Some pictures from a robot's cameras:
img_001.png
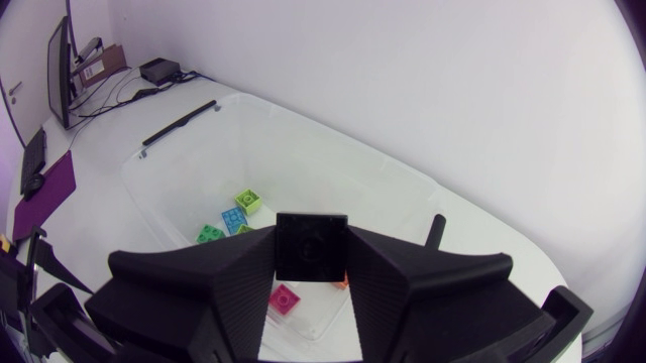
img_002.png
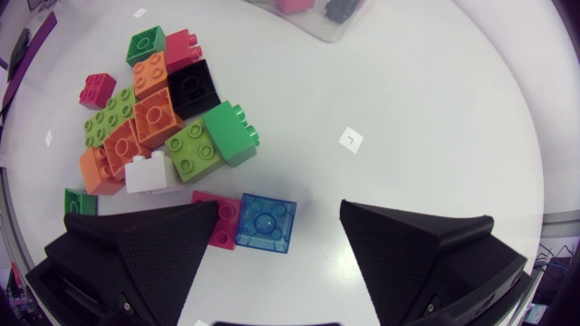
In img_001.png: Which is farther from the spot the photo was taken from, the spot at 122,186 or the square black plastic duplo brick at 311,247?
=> The spot at 122,186.
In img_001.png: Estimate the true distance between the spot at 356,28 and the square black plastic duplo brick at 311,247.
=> 42.5 centimetres.
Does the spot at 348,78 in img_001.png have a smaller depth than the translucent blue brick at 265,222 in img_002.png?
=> No.
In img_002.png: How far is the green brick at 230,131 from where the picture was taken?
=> 11.3 centimetres.
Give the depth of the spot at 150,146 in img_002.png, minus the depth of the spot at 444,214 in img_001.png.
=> -26.3 centimetres.
